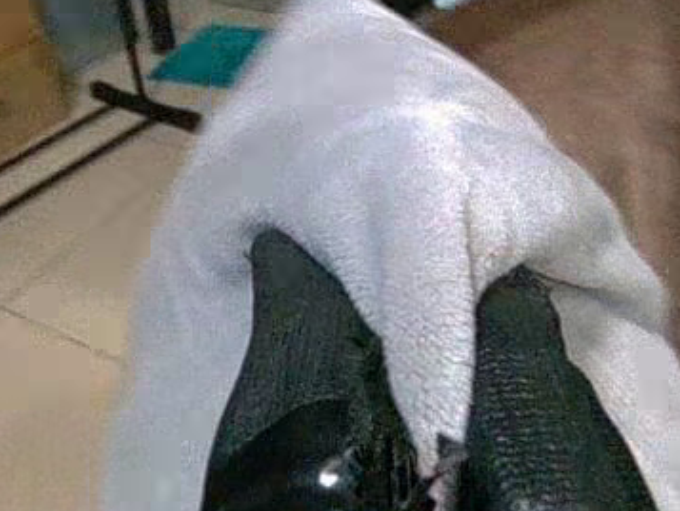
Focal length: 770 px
Prompt: is the grey pillow @ (x=391, y=176) nearer to camera compared to point (x=568, y=39)
Response: yes

Prompt: Would you say point (x=633, y=290) lies more than 0.21m from where the camera is?
Response: no

Prompt: Which would the camera see as farther away: point (x=669, y=128) or point (x=503, y=195)?
Response: point (x=669, y=128)

